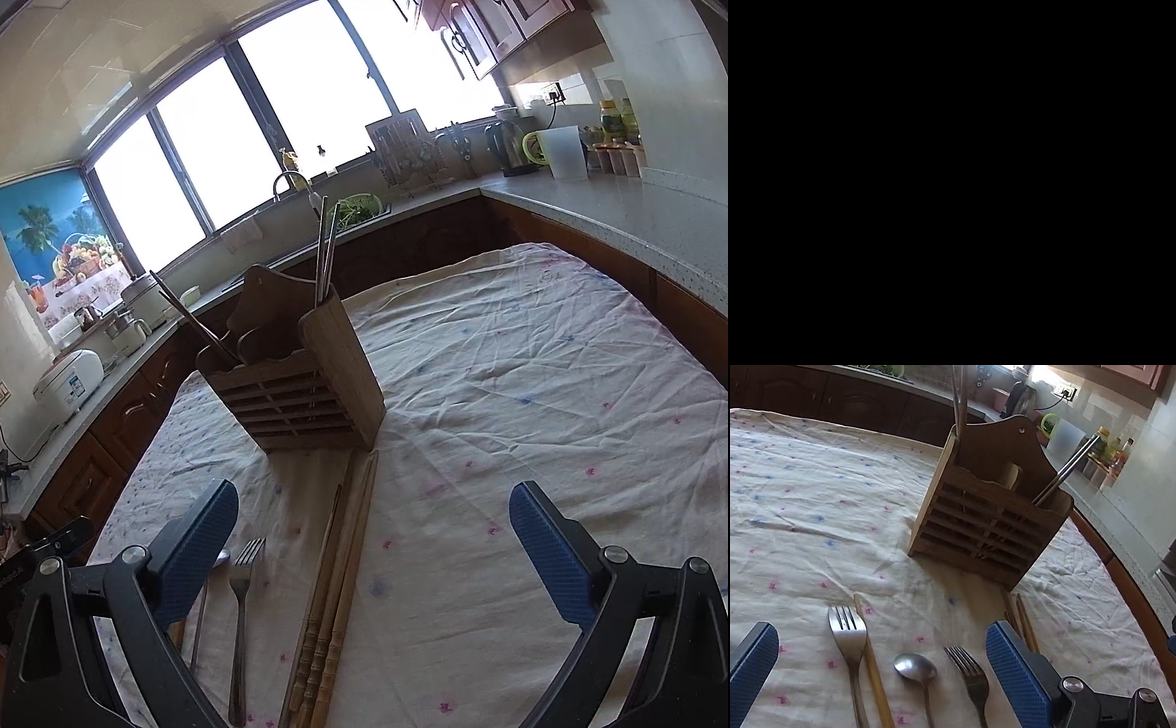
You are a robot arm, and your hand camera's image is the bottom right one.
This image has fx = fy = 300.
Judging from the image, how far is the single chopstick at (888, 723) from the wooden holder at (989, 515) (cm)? Around 21.6 centimeters.
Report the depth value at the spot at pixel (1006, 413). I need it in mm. The camera is 1373 millimeters from the spot at pixel (1006, 413).
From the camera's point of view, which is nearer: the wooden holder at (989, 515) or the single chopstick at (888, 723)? The single chopstick is the nearer one.
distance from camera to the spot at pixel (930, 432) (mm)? 1280 millimeters.
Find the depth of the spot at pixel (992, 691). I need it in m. The camera is 0.241 meters from the spot at pixel (992, 691).
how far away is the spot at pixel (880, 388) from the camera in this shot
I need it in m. It's 1.084 meters away.
